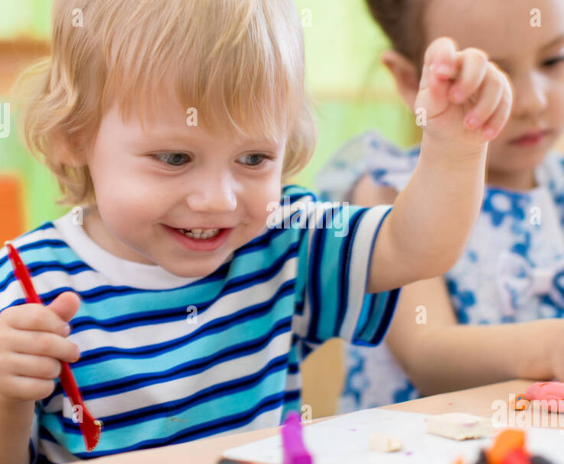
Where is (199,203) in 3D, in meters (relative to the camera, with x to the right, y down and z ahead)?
(-0.06, -0.02, 0.73)

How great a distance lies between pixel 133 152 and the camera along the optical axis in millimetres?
754

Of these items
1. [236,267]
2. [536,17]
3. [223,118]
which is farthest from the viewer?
[536,17]

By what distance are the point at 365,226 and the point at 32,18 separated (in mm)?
1589

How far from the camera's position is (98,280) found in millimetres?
828

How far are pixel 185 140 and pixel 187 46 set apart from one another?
2.7 inches

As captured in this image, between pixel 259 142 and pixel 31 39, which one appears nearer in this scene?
pixel 259 142

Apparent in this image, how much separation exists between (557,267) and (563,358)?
1.15ft

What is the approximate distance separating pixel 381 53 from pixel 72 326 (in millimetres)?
553

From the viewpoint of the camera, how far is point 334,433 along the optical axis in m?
0.60

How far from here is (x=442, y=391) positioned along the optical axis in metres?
0.95

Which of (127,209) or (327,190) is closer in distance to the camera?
(127,209)

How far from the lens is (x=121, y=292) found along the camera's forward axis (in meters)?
0.83

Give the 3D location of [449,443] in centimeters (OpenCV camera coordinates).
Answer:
(10, 12, 57)

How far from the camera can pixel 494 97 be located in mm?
698

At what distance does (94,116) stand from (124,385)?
0.72 feet

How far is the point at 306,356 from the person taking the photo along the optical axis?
96 cm

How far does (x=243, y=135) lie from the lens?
74 centimetres

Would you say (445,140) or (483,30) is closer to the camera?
(445,140)

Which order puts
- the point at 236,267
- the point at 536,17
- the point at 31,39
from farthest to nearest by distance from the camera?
1. the point at 31,39
2. the point at 536,17
3. the point at 236,267

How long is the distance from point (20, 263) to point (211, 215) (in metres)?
0.17

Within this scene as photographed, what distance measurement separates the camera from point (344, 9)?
263cm

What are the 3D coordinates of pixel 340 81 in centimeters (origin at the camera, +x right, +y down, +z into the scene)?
(16, -40, 264)
